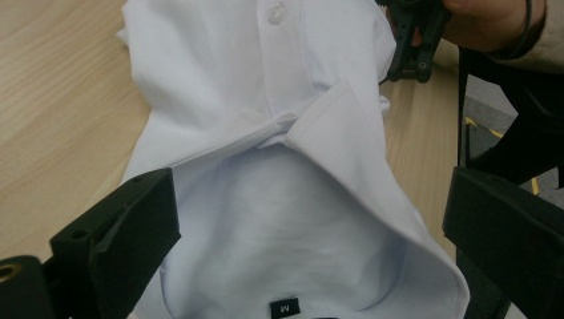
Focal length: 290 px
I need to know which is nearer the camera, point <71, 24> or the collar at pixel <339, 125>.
The collar at pixel <339, 125>

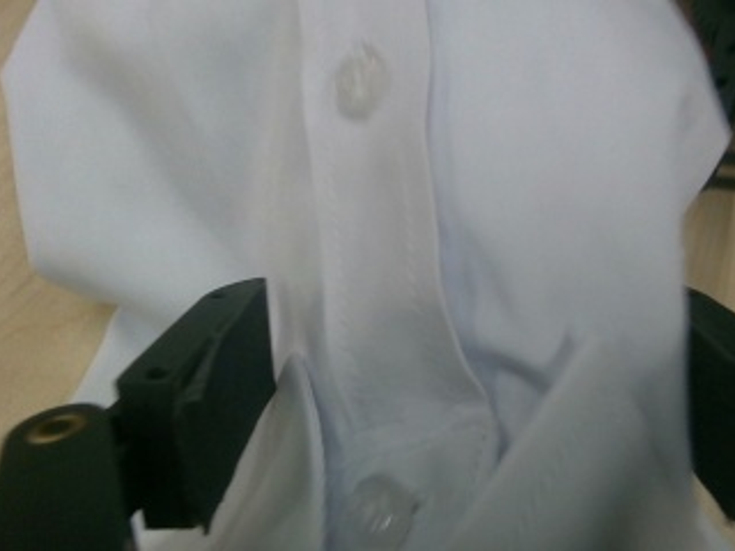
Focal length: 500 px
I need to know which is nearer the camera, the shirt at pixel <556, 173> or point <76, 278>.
The shirt at pixel <556, 173>

